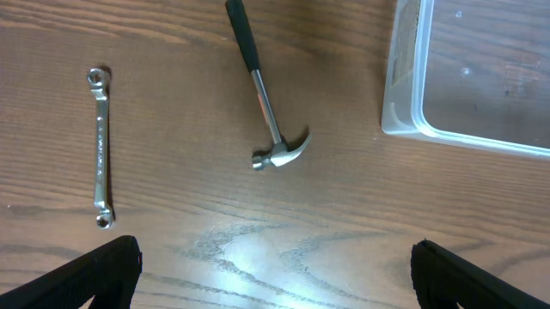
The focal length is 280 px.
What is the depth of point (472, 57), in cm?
30.2
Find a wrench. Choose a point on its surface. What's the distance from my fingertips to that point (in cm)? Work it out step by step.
Where the fingertips would meet: at (273, 253), depth ≈ 9.5 cm
Wrench: at (98, 76), depth ≈ 29.3 cm
Forward = object depth − fingertip depth = 29.3 − 9.5 = 19.8 cm
Right of the fingertips ≈ -18.8 cm
Down from the fingertips ≈ -11.6 cm
Total distance = √(forward² + right² + down²) = √(19.8² + (-18.8)² + (-11.6)²) = 29.7 cm
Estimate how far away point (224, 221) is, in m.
0.293
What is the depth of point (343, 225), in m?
0.295
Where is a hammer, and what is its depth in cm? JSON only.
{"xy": [279, 155], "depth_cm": 28.4}
